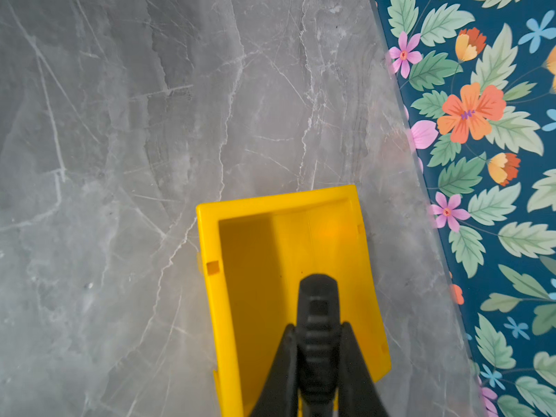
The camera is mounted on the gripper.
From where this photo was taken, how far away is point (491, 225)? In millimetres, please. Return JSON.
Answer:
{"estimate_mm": 284}
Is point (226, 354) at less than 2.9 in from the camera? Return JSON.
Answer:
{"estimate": false}
